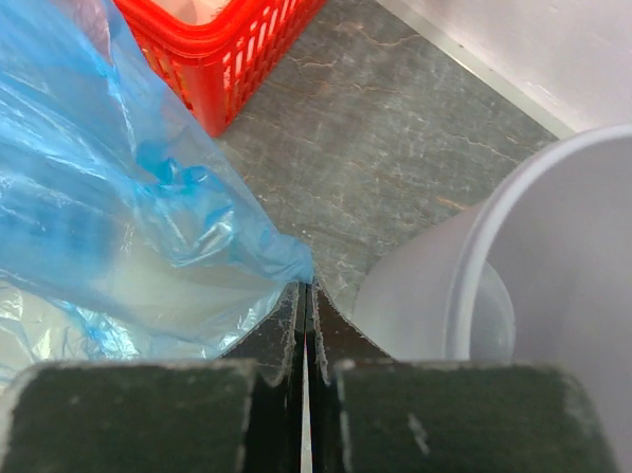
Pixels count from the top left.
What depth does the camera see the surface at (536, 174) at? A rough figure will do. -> 20 cm
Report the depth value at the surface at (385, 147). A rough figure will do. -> 48 cm
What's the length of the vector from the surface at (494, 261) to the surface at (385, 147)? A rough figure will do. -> 18 cm
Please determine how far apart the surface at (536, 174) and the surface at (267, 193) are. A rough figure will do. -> 30 cm
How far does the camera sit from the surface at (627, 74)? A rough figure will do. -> 45 cm
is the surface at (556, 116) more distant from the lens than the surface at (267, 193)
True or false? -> true
